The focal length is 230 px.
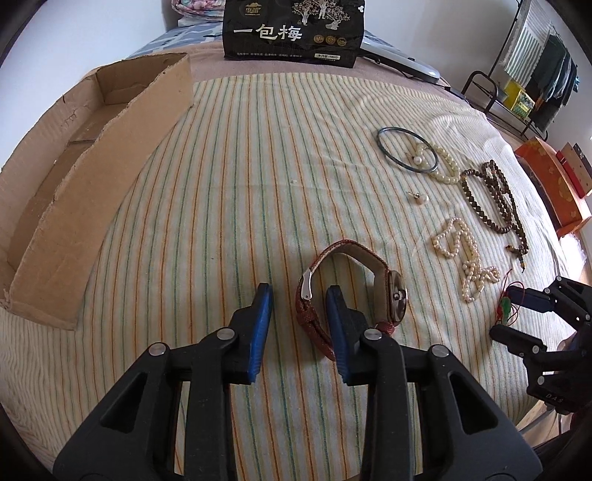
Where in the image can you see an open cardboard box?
(92, 177)

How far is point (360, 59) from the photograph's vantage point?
37.1 centimetres

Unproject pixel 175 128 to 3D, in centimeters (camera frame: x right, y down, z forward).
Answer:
(-11.7, -10.2, 18.1)

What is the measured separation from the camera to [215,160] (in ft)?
0.537

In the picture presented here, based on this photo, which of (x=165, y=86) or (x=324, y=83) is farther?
(x=324, y=83)

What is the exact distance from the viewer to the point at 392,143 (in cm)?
20.5

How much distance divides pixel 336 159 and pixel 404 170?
0.067m

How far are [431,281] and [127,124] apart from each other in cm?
23.5

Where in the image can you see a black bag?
(296, 34)

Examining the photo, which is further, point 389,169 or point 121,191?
point 389,169

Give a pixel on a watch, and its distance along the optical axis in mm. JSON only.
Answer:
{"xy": [395, 296], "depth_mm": 110}

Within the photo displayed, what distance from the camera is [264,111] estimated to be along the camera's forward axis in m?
0.205

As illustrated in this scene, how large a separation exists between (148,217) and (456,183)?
282mm

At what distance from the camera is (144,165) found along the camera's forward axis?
0.508 feet

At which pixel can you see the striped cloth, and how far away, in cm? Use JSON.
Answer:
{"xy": [258, 167], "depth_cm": 16.5}

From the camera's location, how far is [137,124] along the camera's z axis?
0.120 meters

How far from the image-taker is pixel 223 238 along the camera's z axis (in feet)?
0.440

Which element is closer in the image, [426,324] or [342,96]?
[426,324]

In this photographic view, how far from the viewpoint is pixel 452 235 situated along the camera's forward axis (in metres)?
0.160

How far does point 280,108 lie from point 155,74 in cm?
15.3

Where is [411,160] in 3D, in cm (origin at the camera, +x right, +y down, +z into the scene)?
(11.4, -7.3, 19.8)
